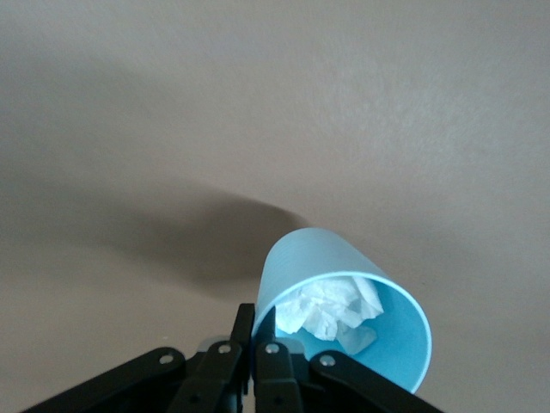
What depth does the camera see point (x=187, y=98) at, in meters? approximately 0.203 m
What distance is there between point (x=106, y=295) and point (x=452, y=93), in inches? approximately 10.9 in
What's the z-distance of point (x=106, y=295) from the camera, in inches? approximately 9.5 in
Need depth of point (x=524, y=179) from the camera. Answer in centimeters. approximately 24.2 cm
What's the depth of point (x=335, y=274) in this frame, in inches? approximately 5.2 in
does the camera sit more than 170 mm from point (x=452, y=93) yes
